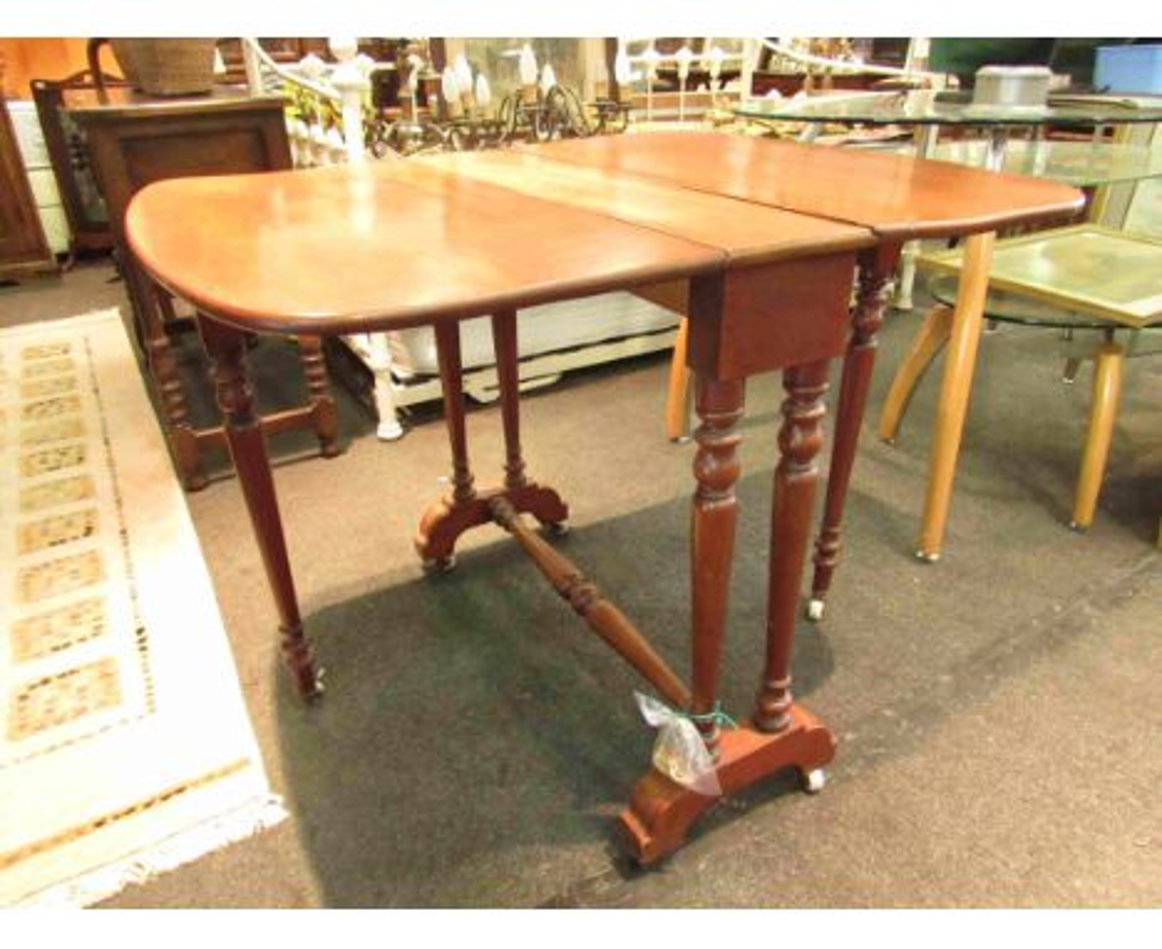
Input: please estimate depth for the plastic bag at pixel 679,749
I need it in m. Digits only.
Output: 1.327
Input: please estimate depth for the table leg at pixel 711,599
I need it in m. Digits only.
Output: 1.265
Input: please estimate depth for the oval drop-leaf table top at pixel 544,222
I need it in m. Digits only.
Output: 1.162
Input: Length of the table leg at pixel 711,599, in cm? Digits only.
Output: 57.4
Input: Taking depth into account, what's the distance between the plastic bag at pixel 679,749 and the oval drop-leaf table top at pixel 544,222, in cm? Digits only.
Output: 63.1
